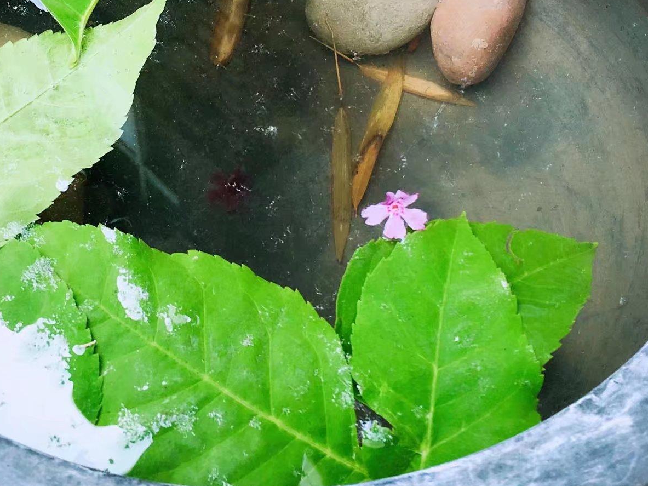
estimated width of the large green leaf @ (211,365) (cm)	6.8
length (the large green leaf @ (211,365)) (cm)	11.9
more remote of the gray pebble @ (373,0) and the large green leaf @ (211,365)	gray pebble
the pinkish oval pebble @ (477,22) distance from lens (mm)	532
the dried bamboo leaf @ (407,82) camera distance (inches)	21.7
